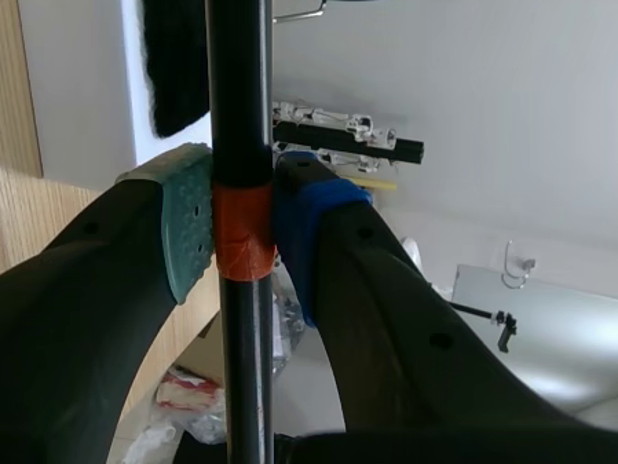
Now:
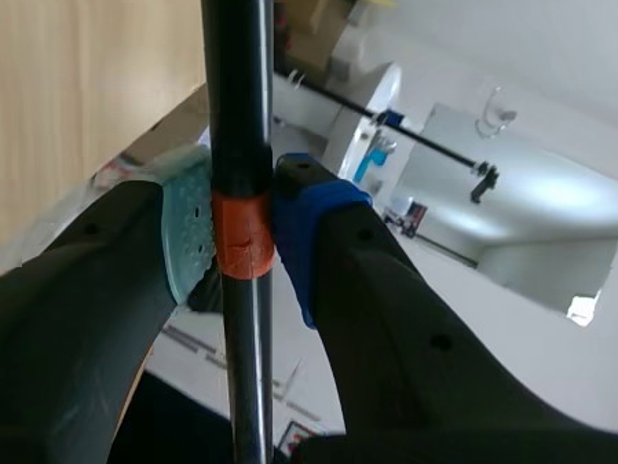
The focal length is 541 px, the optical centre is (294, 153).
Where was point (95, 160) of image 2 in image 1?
[181, 342]
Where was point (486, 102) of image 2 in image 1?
[504, 256]
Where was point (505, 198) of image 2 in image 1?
[551, 346]
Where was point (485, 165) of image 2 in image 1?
[501, 314]
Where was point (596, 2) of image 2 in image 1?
[562, 153]
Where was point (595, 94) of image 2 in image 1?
[599, 228]
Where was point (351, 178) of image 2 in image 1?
hidden
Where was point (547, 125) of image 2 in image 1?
[567, 266]
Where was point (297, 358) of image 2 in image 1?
out of view
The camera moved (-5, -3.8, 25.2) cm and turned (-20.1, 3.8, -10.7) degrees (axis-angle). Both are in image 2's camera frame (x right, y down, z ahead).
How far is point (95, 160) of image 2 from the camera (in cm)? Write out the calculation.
In image 1: (181, 342)
Lens distortion: small
Corrected for the turn = (181, 342) rotated by (20.1, -3.8, 10.7) degrees = (135, 121)
Shift in x = 135 − 95 = 40 px
Pixels from centre = 135 − 294 = -159 px
Depth = (focal length × move right − pixels from centre × move ahead) / shift = (541 × (-5) − (-159) × 25.2) / 40 = (-2705 − (-4006.8)) / 40 = 1301.8 / 40 = 32.5 cm
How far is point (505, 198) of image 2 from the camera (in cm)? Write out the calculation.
In image 1: (551, 346)
Lens distortion: small
Corrected for the turn = (551, 346) rotated by (20.1, -3.8, 10.7) degrees = (473, 184)
Shift in x = 473 − 505 = -32 px
Pixels from centre = 473 − 294 = 179 px
Depth = (focal length × move right − pixels from centre × move ahead) / shift = (541 × (-5) − 179 × 25.2) / (-32) = (-2705 − 4510.8) / (-32) = -7215.8 / (-32) = 225.5 cm
